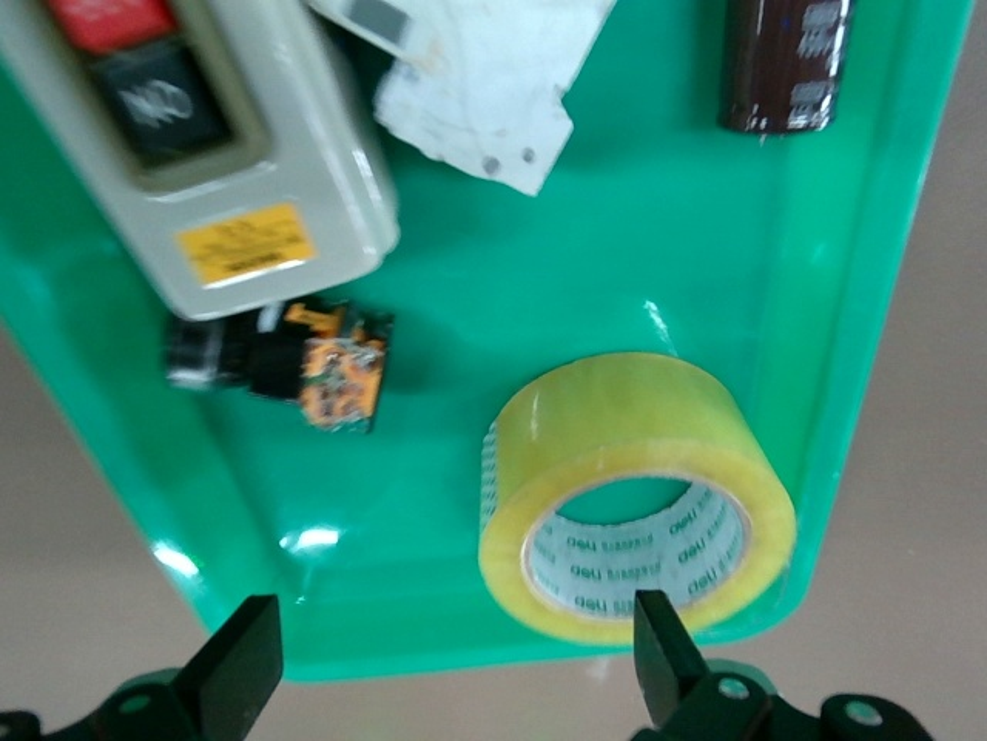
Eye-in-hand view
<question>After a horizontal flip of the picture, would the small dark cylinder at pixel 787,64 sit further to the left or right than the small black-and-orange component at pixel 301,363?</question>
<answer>left</answer>
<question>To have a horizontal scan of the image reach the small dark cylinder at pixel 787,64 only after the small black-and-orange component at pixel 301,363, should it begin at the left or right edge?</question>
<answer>left</answer>
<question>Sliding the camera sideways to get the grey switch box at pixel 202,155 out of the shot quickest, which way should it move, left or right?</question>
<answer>right</answer>
